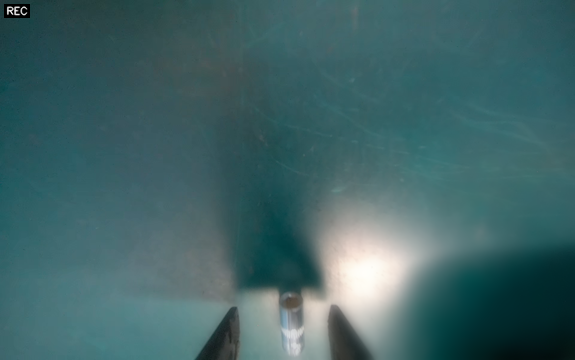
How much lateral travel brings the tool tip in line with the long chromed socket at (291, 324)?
right by 0.3 cm
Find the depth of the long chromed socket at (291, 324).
approximately 9.6 cm
